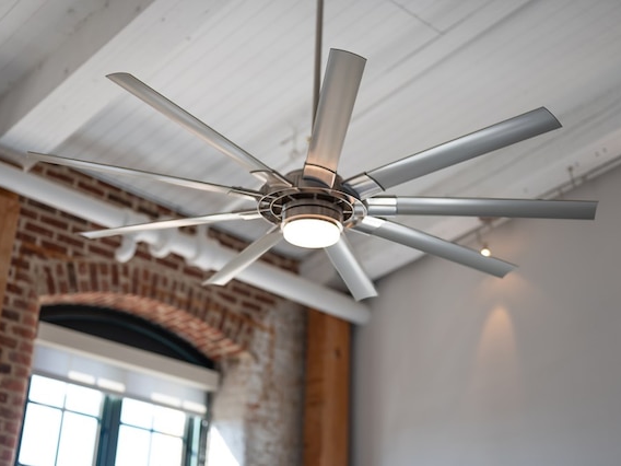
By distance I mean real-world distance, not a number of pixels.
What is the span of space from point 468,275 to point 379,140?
0.95 metres

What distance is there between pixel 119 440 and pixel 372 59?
2.37m

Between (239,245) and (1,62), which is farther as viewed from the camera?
(239,245)

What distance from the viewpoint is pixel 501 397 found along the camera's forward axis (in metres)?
4.49

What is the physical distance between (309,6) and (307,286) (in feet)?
6.14

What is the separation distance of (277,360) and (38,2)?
2537 millimetres

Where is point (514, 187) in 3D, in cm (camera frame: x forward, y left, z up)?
(457, -105, 23)

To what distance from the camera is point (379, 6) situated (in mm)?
3669

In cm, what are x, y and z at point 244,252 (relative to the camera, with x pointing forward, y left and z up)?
(299, 22, -6)

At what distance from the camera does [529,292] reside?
4558mm

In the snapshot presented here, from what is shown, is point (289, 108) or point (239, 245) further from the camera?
point (239, 245)

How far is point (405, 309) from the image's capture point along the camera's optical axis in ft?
17.0

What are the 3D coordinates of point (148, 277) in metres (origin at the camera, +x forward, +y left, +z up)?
(4.82, 0.88, -0.24)

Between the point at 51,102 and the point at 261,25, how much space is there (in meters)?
0.99

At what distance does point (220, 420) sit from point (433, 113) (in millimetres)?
2135

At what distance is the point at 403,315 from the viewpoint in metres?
5.18

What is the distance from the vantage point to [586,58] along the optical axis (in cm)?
401

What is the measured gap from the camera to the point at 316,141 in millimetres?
2428

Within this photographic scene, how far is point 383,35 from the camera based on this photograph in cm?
383

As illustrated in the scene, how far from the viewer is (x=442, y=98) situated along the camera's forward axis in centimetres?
425
